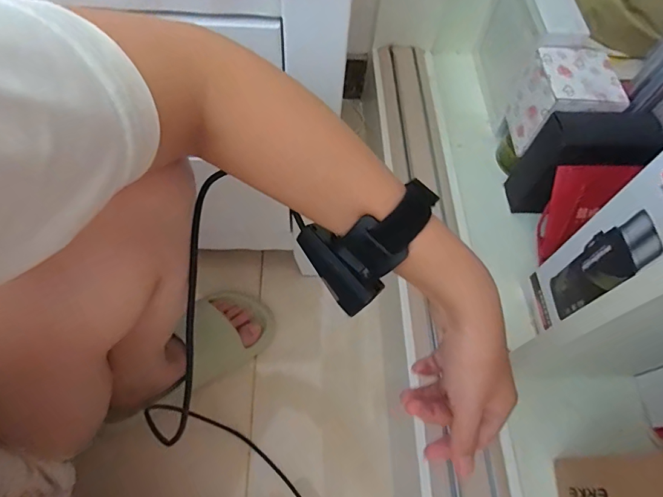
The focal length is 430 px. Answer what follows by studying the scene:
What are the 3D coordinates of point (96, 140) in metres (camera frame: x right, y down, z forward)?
(-0.092, -0.042, 0.169)

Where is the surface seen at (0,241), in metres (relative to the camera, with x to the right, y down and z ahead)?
(-0.123, -0.003, 0.160)

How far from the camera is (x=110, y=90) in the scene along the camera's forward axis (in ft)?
0.563

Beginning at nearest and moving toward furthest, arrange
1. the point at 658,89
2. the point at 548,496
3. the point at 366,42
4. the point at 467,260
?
the point at 467,260 < the point at 548,496 < the point at 658,89 < the point at 366,42

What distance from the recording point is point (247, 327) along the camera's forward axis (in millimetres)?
601

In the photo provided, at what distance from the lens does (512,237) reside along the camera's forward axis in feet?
1.957

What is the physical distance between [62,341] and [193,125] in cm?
15.7

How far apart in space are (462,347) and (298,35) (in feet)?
0.815

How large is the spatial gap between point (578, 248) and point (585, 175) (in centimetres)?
11.2

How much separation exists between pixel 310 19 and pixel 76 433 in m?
0.400

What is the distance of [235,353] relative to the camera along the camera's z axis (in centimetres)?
59.0

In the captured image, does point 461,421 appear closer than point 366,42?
Yes

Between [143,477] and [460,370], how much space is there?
1.344 feet

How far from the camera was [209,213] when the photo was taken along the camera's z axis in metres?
0.513

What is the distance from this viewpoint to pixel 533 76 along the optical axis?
0.523 meters

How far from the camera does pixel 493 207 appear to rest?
0.610 metres

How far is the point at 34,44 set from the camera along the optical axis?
0.513ft

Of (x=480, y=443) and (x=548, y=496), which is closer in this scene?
(x=480, y=443)

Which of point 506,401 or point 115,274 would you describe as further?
point 506,401

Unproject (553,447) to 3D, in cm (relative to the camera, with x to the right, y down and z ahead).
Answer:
(23.5, 21.1, 45.4)

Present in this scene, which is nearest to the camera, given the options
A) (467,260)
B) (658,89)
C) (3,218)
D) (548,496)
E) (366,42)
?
(3,218)

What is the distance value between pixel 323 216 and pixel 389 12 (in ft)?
1.827

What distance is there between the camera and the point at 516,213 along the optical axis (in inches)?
23.33
